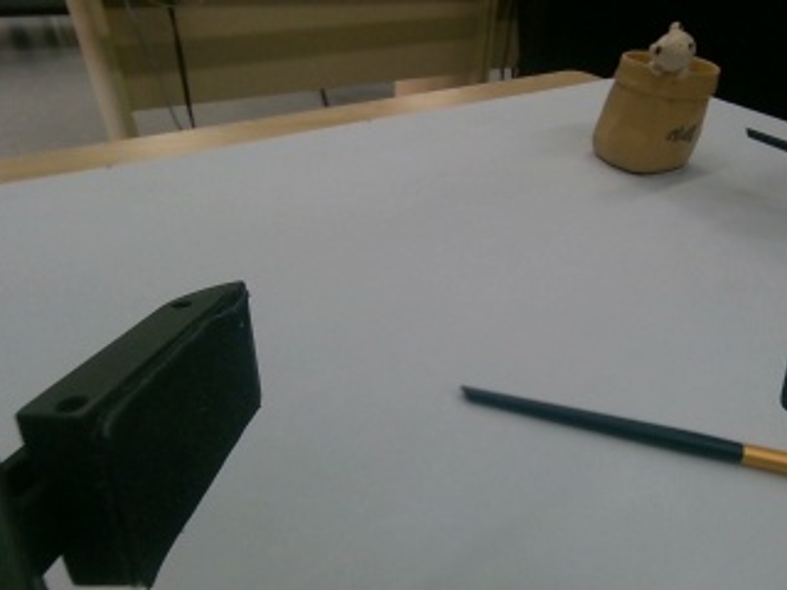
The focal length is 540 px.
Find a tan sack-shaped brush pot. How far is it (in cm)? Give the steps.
Location: (650, 119)
Endpoints: (609, 95), (700, 127)
Span in the image = sqrt((700 - 609)^2 + (127 - 95)^2) = 96 px
Physical span ≈ 7.4 cm
Distance from the camera = focal length * physical span / span in the image = 540 * 7.4 / 96 = 41.6 cm
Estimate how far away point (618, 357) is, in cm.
24.6
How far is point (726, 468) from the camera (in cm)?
20.1
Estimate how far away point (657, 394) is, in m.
0.229
